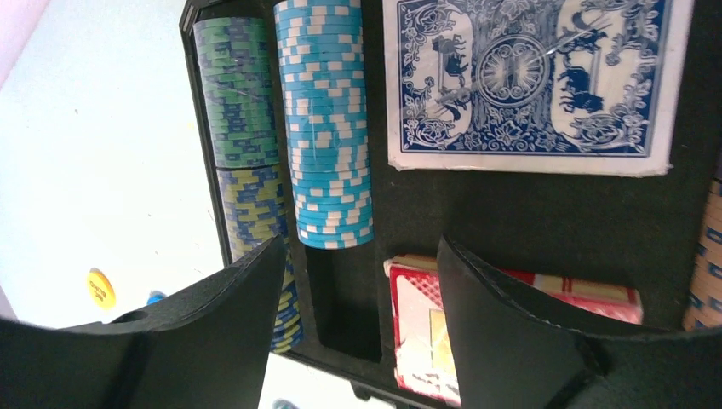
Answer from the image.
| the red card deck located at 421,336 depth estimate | 0.163 meters. |
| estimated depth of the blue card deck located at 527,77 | 0.117 meters. |
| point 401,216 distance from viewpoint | 0.159 meters. |
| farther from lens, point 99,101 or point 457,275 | Point 99,101. |
